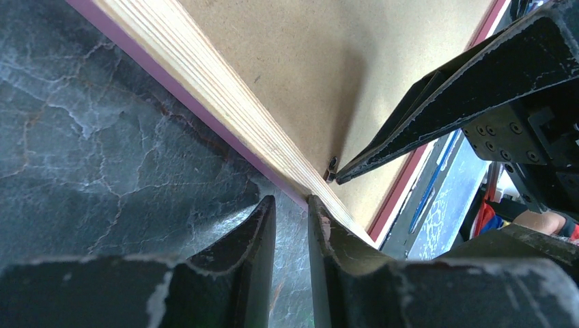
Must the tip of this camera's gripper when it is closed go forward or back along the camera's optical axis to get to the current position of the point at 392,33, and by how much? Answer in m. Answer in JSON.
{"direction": "forward", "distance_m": 0.027}

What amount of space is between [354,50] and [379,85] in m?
0.040

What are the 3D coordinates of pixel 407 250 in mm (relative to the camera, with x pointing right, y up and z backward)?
(159, -119, -410)

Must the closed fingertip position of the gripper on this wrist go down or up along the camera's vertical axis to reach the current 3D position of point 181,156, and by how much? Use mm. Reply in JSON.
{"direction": "up", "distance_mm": 22}

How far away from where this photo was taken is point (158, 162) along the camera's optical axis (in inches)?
4.10

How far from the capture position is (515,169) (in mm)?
158

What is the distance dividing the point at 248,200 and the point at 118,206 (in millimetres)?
60

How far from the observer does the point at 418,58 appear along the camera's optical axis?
21.2cm

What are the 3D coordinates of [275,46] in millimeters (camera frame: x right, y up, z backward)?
(-7, 46, -114)

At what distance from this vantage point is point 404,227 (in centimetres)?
37.1

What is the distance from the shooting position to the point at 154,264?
3.4cm

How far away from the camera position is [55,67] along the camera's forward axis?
0.246 feet

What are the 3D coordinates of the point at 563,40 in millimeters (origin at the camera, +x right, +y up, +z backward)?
(75, 34, -81)

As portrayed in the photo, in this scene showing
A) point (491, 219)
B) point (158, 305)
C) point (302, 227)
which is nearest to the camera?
point (158, 305)

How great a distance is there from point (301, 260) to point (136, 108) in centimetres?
15.1

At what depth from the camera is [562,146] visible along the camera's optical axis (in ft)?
0.403

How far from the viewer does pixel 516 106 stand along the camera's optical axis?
4.95 inches

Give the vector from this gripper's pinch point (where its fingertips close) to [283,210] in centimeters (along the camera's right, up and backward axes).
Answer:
(-0.4, -0.7, -2.1)

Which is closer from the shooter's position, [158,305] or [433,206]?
[158,305]

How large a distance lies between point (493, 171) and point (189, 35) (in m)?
1.042

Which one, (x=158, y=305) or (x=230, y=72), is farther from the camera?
(x=230, y=72)

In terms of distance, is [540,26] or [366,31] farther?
[366,31]

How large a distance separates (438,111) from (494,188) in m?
1.070

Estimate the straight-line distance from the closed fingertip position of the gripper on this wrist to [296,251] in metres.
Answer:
0.062

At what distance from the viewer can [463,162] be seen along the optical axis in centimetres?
51.3

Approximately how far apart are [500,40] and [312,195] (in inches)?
3.67

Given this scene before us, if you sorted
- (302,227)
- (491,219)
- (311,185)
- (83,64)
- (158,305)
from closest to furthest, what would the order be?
(158,305), (83,64), (311,185), (302,227), (491,219)
